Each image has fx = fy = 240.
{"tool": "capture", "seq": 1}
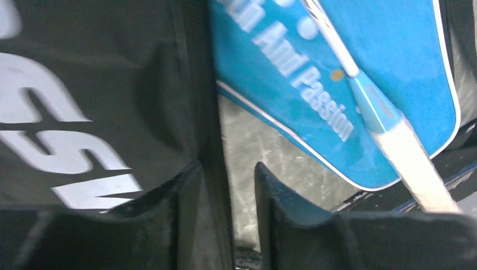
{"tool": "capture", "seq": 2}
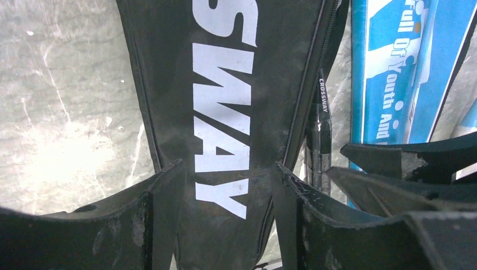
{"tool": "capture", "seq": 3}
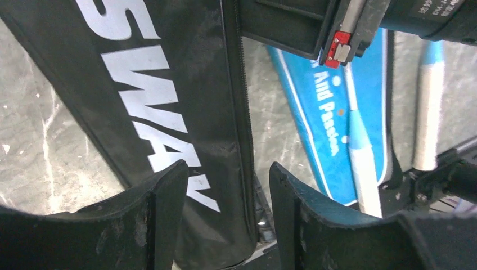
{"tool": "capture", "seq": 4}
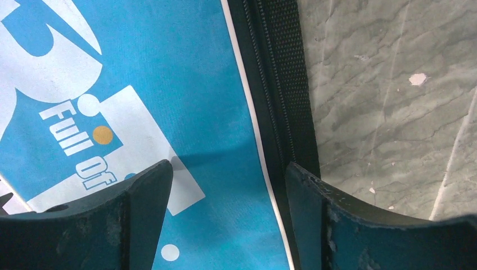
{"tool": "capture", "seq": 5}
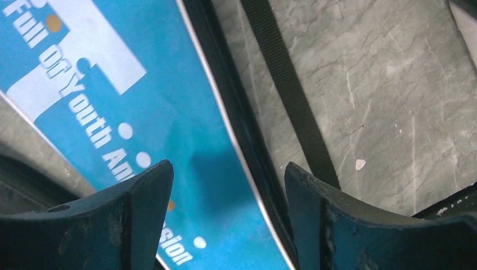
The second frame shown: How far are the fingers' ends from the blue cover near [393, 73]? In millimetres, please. 235 mm away.
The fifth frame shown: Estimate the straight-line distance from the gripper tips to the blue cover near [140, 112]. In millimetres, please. It measures 72 mm.
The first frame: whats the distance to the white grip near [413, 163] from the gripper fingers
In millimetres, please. Roughly 146 mm.
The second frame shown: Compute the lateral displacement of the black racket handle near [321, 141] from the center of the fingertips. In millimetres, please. I'd say 91 mm right.
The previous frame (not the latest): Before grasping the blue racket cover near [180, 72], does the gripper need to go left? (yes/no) yes
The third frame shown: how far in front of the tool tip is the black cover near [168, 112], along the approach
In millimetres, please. 70 mm along the approach axis.
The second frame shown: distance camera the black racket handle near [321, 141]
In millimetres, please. 247 mm from the camera.
